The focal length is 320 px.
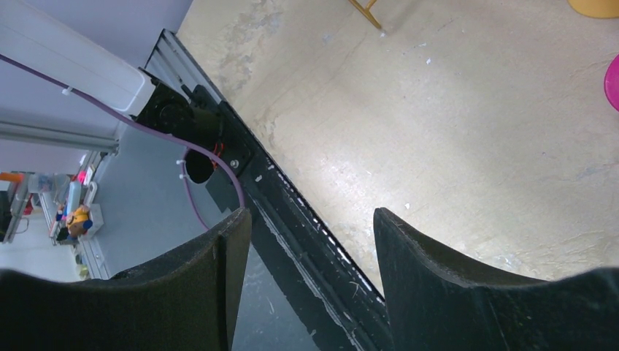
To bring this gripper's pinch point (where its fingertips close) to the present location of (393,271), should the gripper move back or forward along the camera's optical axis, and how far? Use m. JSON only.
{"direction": "back", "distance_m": 0.038}

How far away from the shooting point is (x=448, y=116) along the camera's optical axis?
1.123 ft

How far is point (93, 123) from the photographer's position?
2.321 ft

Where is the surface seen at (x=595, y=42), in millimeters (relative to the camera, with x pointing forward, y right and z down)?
(277, 247, -122)

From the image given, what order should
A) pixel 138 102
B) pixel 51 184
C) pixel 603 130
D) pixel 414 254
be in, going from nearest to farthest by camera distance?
pixel 414 254
pixel 603 130
pixel 138 102
pixel 51 184

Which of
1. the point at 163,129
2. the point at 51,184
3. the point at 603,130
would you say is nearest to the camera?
the point at 603,130

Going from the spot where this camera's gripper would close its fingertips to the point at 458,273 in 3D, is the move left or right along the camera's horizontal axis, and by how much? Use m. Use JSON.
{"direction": "right", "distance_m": 0.035}

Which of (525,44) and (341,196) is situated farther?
(341,196)

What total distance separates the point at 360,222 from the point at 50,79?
1.270 feet

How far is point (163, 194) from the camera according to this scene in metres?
0.626

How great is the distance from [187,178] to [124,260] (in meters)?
0.285

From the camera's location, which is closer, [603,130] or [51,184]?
[603,130]

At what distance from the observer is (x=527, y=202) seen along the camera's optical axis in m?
0.298

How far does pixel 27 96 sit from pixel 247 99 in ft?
1.465

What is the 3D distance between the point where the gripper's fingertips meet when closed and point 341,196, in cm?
26.3

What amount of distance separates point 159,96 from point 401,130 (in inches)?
12.36

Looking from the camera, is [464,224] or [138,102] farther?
[138,102]

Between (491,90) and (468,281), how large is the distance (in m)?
0.317

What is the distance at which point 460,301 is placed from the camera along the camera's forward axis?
2.38 inches

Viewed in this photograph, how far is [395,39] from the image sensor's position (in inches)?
14.97

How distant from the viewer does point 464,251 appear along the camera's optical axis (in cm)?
32.6

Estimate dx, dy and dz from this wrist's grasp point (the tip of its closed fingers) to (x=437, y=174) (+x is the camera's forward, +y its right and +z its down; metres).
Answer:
(0.196, 0.135, -0.022)

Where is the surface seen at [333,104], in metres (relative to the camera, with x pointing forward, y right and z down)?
(0.425, 0.024, -0.102)

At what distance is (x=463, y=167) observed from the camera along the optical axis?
0.331 m

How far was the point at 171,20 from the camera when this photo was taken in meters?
0.650

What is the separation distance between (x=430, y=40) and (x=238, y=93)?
1.023 ft

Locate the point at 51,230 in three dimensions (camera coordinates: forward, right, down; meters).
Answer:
(1.032, -0.870, 0.164)
